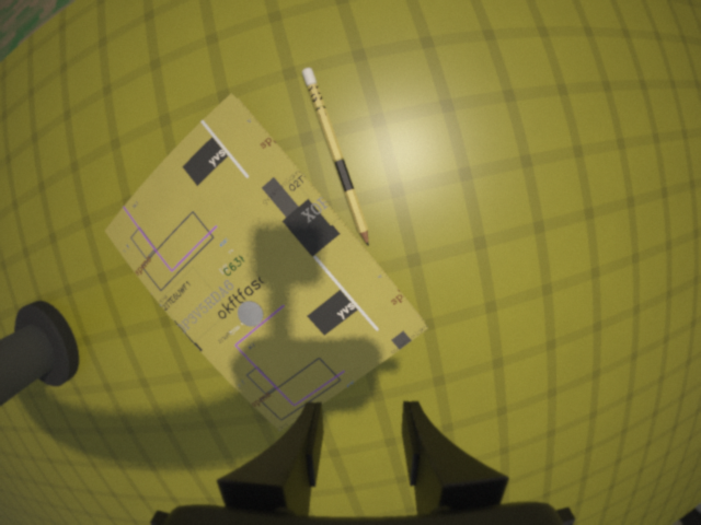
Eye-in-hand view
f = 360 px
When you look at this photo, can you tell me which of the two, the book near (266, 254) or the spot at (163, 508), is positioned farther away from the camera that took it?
The spot at (163, 508).
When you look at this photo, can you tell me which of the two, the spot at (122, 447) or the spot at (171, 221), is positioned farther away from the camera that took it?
The spot at (122, 447).
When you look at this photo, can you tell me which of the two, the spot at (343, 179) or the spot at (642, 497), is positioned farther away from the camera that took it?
The spot at (642, 497).
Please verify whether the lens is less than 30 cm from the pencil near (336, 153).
Yes.
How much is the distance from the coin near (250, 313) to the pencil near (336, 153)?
12.7 cm.
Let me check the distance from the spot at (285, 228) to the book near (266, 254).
2.2 cm.
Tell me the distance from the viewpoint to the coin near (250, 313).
24.6 cm.
